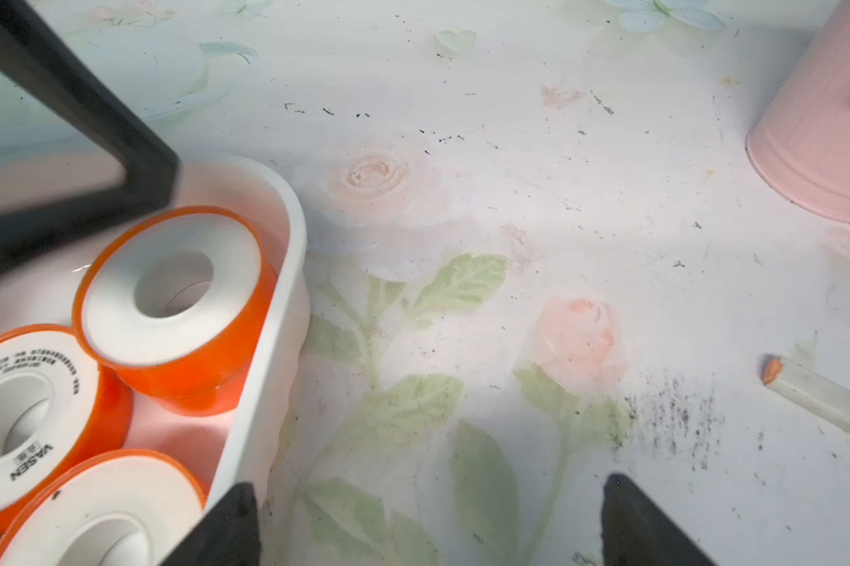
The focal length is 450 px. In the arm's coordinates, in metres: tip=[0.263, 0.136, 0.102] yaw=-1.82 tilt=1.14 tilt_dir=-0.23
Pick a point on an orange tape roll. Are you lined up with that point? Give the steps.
Orange tape roll: pixel (28, 409)
Where the gripper would land if it went straight down: (430, 552)
Error right in the image ≈ -0.169 m
Error up in the image ≈ 0.044 m
Image right, in the arm's axes = (cos(yaw), sin(yaw)) = (cos(-1.82), sin(-1.82)) = (-0.247, -0.969)
Image up, in the arm's axes = (-sin(yaw), cos(yaw)) = (0.969, -0.247)
Move = error right × image right + error up × image up = -0.169 × (-0.247, -0.969) + 0.044 × (0.969, -0.247) = (0.084, 0.153) m
Target = tip + move = (0.263, 0.136) + (0.084, 0.153) = (0.347, 0.289) m
Length of the move = √(0.084² + 0.153²) = 0.175 m
Lined up (within 0.02 m)? 0.175 ≥ 0.02, so no
